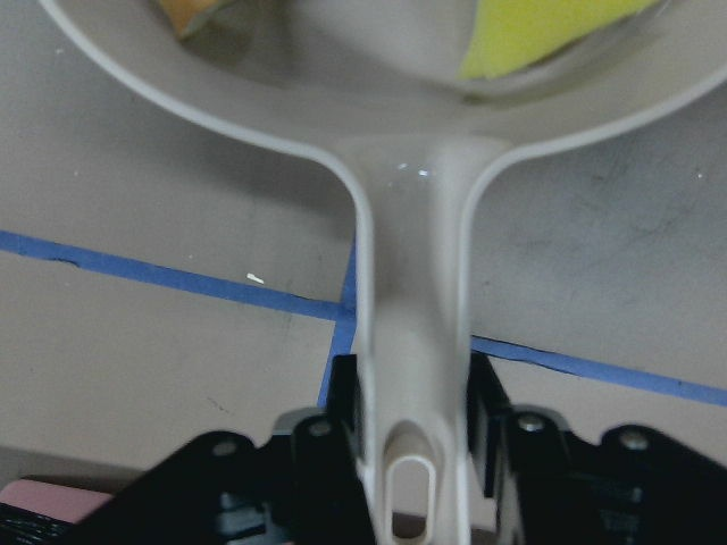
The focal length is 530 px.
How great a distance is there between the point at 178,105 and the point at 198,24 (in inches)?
1.92

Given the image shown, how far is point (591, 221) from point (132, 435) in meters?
0.241

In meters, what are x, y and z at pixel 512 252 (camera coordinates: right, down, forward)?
(0.062, -0.008, 0.227)

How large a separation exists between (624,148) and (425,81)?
0.088 m

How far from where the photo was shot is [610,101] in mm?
155

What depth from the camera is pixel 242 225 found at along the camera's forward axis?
0.223 meters

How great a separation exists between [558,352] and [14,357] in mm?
257

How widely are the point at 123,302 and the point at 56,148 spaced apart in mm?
71

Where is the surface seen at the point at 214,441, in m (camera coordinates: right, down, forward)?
(-0.030, 0.033, 0.103)

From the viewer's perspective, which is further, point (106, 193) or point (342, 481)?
point (106, 193)

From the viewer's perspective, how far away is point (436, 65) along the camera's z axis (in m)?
0.185

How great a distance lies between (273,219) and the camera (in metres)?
0.222

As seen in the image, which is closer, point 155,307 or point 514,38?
point 514,38

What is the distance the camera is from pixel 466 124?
175 millimetres

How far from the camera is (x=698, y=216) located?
8.72 inches

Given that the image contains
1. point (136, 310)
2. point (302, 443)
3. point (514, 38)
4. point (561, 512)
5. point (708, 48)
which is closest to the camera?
point (561, 512)

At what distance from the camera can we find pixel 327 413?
111 mm

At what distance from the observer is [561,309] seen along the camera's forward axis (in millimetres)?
237

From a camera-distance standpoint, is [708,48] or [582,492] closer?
[582,492]

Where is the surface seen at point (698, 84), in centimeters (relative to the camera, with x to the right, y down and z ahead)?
(8.8, -5.0, 13.9)

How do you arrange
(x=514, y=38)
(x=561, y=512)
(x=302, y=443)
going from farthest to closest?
1. (x=514, y=38)
2. (x=302, y=443)
3. (x=561, y=512)

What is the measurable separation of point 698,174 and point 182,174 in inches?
8.31

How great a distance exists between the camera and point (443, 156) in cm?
15.7
